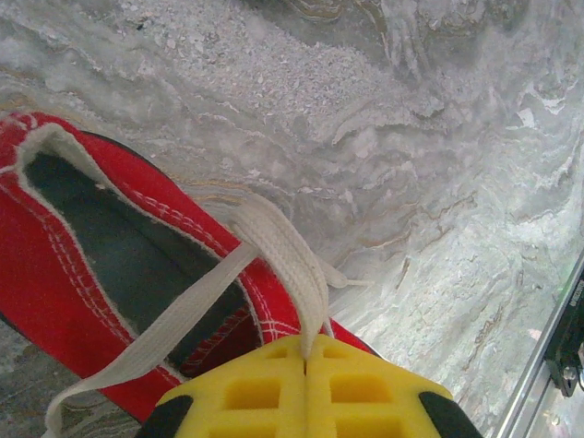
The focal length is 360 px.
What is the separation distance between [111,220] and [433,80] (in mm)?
249

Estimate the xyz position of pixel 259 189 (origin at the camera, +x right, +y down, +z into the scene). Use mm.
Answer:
(-17, -15, 186)

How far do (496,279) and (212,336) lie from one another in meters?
0.295

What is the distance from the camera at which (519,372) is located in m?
0.346

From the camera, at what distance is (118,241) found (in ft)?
0.375

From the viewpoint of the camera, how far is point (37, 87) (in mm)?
133

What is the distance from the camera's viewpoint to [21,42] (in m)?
0.131

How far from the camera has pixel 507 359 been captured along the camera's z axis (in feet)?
1.090

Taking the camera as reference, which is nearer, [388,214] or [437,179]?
[388,214]

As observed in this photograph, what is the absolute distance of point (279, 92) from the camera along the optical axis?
0.193 metres

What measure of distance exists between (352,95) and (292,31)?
5.2 centimetres

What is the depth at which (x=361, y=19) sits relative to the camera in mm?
227

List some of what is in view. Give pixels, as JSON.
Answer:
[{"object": "red shoe", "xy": [98, 265]}, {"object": "white lace", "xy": [284, 248]}]

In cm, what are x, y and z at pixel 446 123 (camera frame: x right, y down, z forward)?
(12.0, -7.5, 27.8)

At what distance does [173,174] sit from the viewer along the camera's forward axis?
161mm

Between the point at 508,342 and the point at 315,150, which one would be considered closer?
the point at 315,150

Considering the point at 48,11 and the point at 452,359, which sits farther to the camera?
the point at 452,359

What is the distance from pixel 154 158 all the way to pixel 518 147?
340 mm
